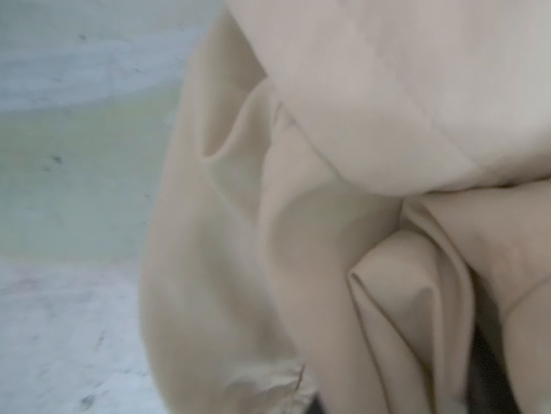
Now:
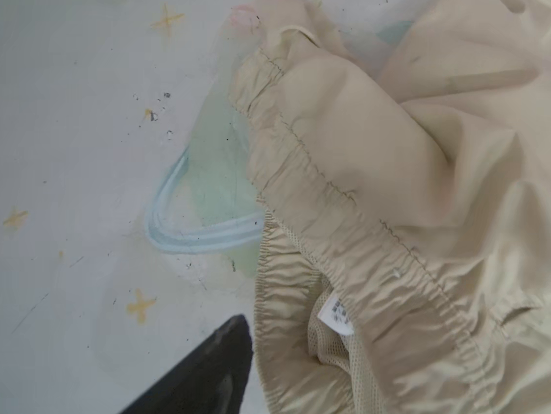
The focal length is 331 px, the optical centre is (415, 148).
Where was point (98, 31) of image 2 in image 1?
out of view
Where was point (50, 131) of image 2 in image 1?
out of view
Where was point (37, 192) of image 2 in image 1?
out of view
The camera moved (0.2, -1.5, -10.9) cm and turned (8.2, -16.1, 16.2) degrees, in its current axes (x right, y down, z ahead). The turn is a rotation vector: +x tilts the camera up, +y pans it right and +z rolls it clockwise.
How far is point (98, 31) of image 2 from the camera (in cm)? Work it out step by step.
Match in image 1: out of view, so can't triangulate
Depth by eye ≈ 29.0 cm
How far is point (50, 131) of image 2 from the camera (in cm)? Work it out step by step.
Match in image 1: out of view, so can't triangulate
Depth by eye ≈ 28.2 cm
